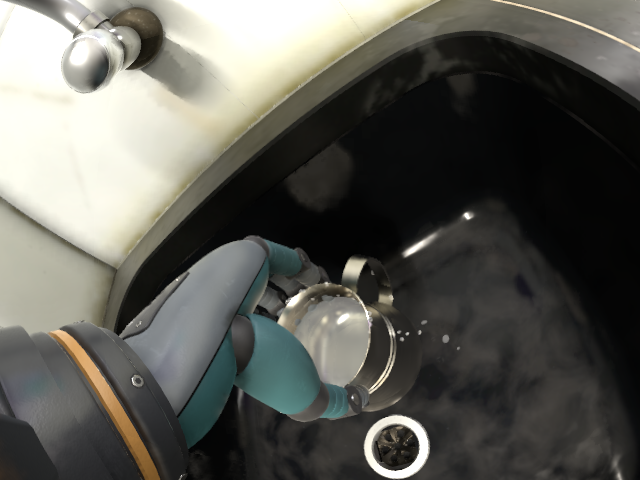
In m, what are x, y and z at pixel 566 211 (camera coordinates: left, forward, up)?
(-0.196, 0.169, 0.023)

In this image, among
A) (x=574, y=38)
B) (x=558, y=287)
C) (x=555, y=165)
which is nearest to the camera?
(x=574, y=38)

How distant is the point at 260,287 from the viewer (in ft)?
0.385

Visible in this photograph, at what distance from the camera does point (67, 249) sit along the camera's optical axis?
1.033ft

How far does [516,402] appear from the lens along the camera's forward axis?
0.619 ft

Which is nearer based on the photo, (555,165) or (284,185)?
(555,165)

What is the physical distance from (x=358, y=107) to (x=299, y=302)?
0.160m

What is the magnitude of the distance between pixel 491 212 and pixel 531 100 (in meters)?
0.162

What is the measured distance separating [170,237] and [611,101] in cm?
36.6

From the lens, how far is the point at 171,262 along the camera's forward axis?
0.999 feet

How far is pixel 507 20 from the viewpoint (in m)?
0.129

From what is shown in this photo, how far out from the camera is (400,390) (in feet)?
0.599

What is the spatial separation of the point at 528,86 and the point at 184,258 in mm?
360

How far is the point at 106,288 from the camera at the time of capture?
0.351m

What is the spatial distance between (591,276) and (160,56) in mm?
422

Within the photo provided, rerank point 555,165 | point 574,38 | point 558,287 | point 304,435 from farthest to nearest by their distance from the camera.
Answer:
point 304,435
point 558,287
point 555,165
point 574,38

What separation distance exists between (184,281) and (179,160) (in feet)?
0.778

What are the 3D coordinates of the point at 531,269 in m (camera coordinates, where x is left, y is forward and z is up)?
(-0.213, 0.235, -0.030)

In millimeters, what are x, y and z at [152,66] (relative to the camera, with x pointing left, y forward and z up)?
(157, 204, 163)

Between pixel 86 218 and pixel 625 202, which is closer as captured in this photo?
pixel 625 202

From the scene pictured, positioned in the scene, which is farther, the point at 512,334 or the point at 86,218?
the point at 86,218

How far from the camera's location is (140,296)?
31.0 cm

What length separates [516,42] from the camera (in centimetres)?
11.9
